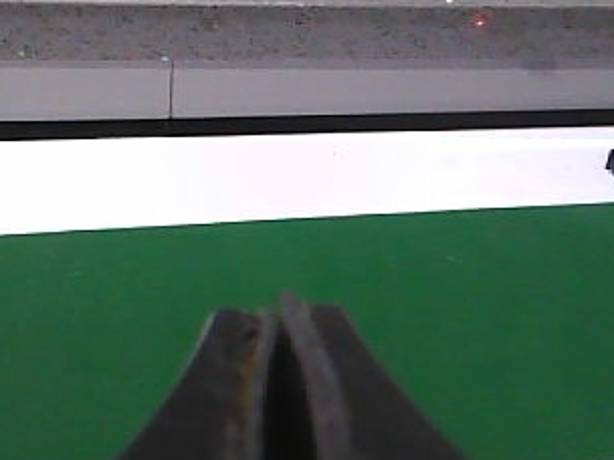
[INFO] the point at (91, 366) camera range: 37.8 cm
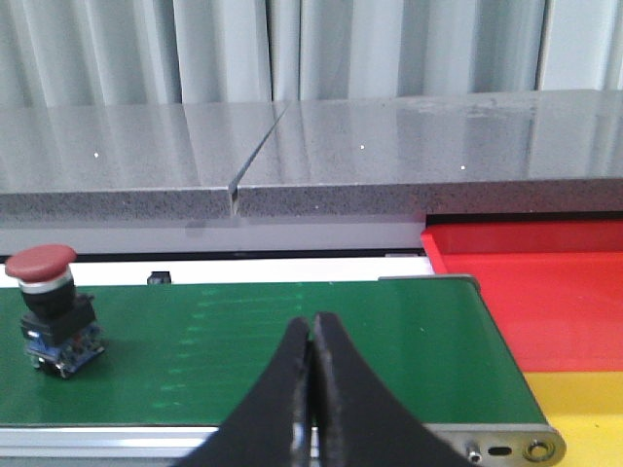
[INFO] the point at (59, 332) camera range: 28.3 cm
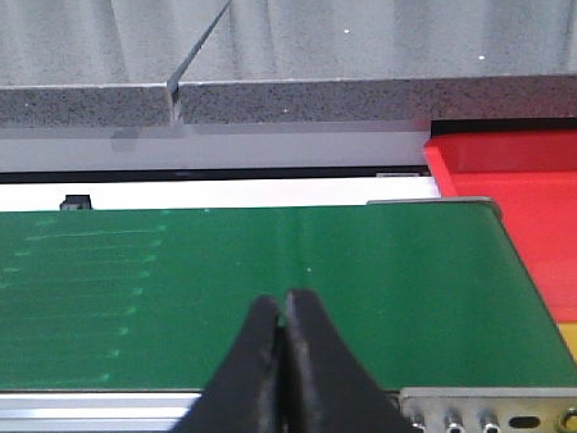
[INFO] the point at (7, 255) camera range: 35.2 cm
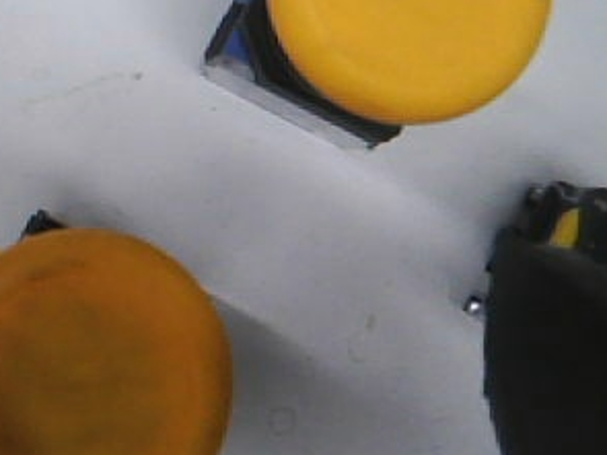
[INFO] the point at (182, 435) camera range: 12.9 cm
